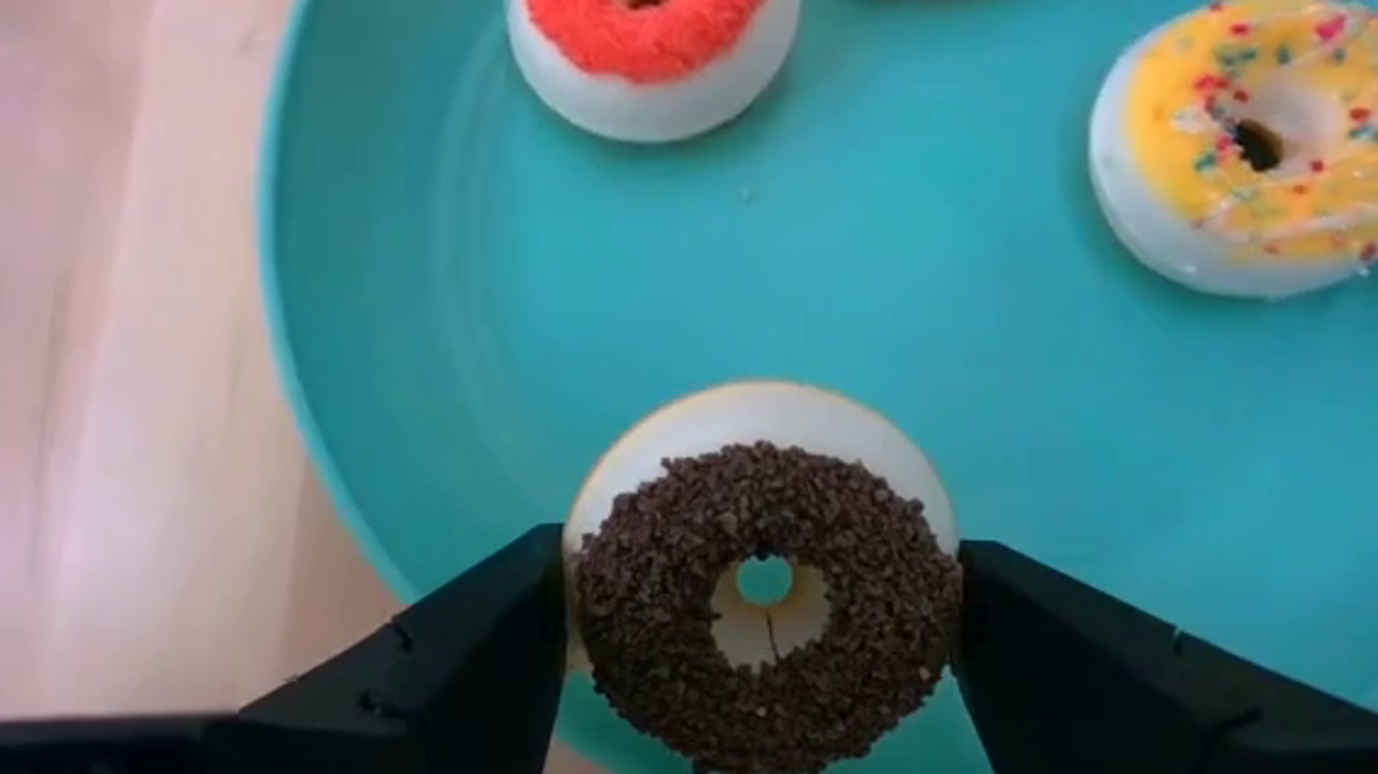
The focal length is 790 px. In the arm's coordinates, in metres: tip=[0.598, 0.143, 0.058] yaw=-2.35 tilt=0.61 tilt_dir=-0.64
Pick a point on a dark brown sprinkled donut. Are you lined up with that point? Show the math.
Dark brown sprinkled donut: at (765, 607)
Where the gripper would land if lowered vertically: (766, 562)
Offset right in the picture ≈ 0.000 m
Offset up in the picture ≈ -0.006 m
Picture right, in the arm's axes = (cos(yaw), sin(yaw)) = (cos(-2.35), sin(-2.35)) = (-0.703, -0.711)
Picture up, in the arm's axes = (-sin(yaw), cos(yaw)) = (0.711, -0.703)
Move = offset right × picture right + offset up × picture up = 0.000 × (-0.703, -0.711) + (-0.006) × (0.711, -0.703) = (-0.004, 0.004) m
Goal = tip + move = (0.598, 0.143) + (-0.004, 0.004) = (0.594, 0.147) m
Distance to move = √((-0.004)² + 0.004²) = 0.006 m
Lined up (within 0.02 m)? 0.006 < 0.02, so yes
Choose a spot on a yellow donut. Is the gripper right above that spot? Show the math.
Yellow donut: at (1272, 139)
Where the gripper would land if lowered vertically: (766, 562)
Offset right in the picture ≈ 0.083 m
Offset up in the picture ≈ 0.068 m
Picture right, in the arm's axes = (cos(yaw), sin(yaw)) = (cos(-2.35), sin(-2.35)) = (-0.703, -0.711)
Picture up, in the arm's axes = (-sin(yaw), cos(yaw)) = (0.711, -0.703)
Move = offset right × picture right + offset up × picture up = 0.083 × (-0.703, -0.711) + 0.068 × (0.711, -0.703) = (-0.010, -0.107) m
Goal = tip + move = (0.598, 0.143) + (-0.010, -0.107) = (0.588, 0.036) m
Distance to move = √((-0.010)² + (-0.107)²) = 0.107 m
Lined up (within 0.02 m)? 0.107 ≥ 0.02, so no
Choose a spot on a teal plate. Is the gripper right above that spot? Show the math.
Teal plate: at (417, 298)
Where the gripper would land if lowered vertically: (766, 562)
Offset right in the picture ≈ -0.058 m
Offset up in the picture ≈ 0.046 m
Picture right, in the arm's axes = (cos(yaw), sin(yaw)) = (cos(-2.35), sin(-2.35)) = (-0.703, -0.711)
Picture up, in the arm's axes = (-sin(yaw), cos(yaw)) = (0.711, -0.703)
Move = offset right × picture right + offset up × picture up = -0.058 × (-0.703, -0.711) + 0.046 × (0.711, -0.703) = (0.073, 0.009) m
Goal = tip + move = (0.598, 0.143) + (0.073, 0.009) = (0.671, 0.152) m
Distance to move = √(0.073² + 0.009²) = 0.074 m
Lined up (within 0.02 m)? 0.074 ≥ 0.02, so no
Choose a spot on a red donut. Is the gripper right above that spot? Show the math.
Red donut: at (636, 40)
Where the gripper would land if lowered vertically: (766, 562)
Offset right in the picture ≈ -0.019 m
Offset up in the picture ≈ 0.080 m
Picture right, in the arm's axes = (cos(yaw), sin(yaw)) = (cos(-2.35), sin(-2.35)) = (-0.703, -0.711)
Picture up, in the arm's axes = (-sin(yaw), cos(yaw)) = (0.711, -0.703)
Move = offset right × picture right + offset up × picture up = -0.019 × (-0.703, -0.711) + 0.080 × (0.711, -0.703) = (0.070, -0.043) m
Goal = tip + move = (0.598, 0.143) + (0.070, -0.043) = (0.668, 0.100) m
Distance to move = √(0.070² + (-0.043)²) = 0.082 m
Lined up (within 0.02 m)? 0.082 ≥ 0.02, so no
